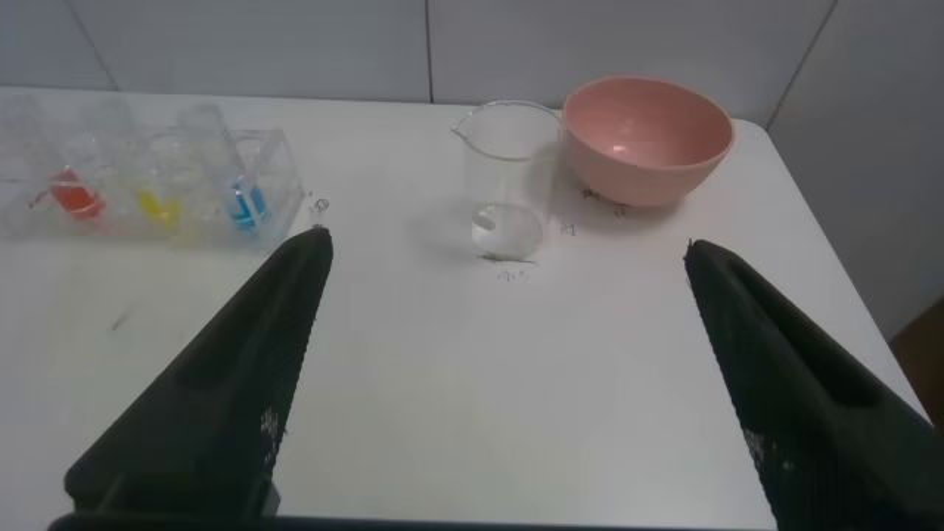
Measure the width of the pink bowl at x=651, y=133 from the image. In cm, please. 14.3 cm
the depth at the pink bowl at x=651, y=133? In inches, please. 19.0 in
